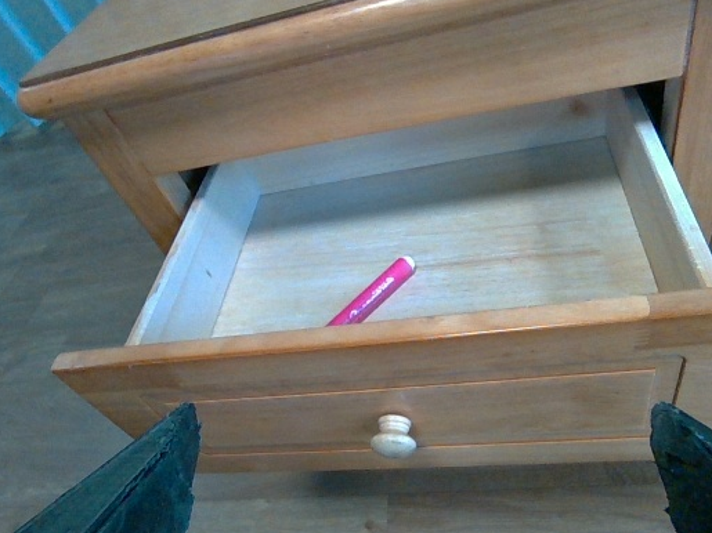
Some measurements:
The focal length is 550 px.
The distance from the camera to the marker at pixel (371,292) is 416 mm.
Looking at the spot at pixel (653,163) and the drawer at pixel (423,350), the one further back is the spot at pixel (653,163).
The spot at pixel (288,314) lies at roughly 438 mm from the camera.
